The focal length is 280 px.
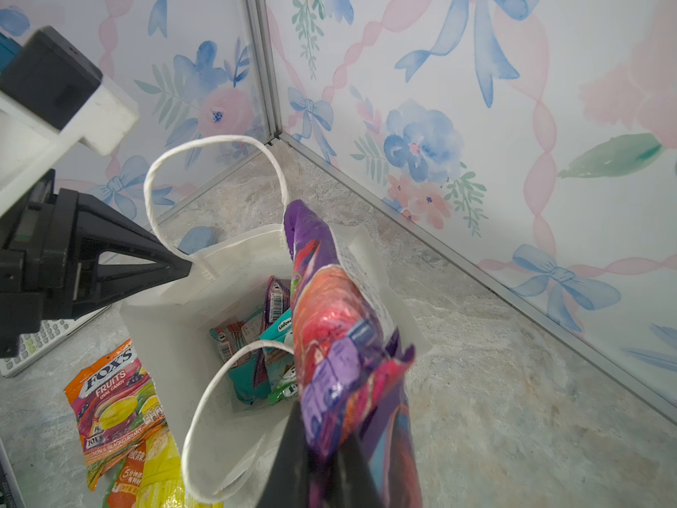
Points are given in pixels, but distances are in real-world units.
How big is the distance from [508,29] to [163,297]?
1.495ft

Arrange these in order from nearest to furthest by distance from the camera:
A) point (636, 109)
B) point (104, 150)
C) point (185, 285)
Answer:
point (104, 150) < point (185, 285) < point (636, 109)

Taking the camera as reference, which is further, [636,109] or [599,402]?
[599,402]

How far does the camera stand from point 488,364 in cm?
47.6

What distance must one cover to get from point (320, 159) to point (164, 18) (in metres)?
0.38

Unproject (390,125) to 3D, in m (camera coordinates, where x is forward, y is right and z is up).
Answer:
(0.530, 0.094, 0.221)

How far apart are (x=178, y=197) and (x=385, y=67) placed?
52.4 cm

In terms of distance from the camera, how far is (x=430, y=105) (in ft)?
1.50

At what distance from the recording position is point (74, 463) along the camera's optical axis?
15.11 inches

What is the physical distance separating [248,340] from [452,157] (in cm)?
43.1

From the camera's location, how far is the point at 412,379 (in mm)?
460

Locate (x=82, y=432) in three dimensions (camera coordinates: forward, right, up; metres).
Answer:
(0.381, -0.360, -0.234)

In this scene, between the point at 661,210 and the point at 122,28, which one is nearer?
the point at 661,210

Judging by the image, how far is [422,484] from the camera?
0.40m

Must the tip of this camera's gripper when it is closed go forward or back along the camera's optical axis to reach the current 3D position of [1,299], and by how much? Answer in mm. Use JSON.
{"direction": "forward", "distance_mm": 42}

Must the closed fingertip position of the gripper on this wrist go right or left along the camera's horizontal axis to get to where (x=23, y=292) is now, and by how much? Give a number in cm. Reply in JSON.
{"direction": "left", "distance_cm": 16.1}

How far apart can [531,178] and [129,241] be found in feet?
1.60

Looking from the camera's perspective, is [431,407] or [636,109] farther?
[431,407]

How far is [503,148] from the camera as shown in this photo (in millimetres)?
422

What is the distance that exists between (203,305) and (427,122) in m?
0.42

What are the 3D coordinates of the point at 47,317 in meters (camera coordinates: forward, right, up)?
(0.164, -0.177, -0.036)

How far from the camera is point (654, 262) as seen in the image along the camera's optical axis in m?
0.39

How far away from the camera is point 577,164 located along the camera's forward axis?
1.230 feet

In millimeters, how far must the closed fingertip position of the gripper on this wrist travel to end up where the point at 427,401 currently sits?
411

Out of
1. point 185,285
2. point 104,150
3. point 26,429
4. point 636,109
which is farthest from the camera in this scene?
point 26,429

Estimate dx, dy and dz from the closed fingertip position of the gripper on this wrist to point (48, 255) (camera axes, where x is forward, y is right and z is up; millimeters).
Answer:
(46, -148, 50)

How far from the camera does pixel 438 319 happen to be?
0.51m
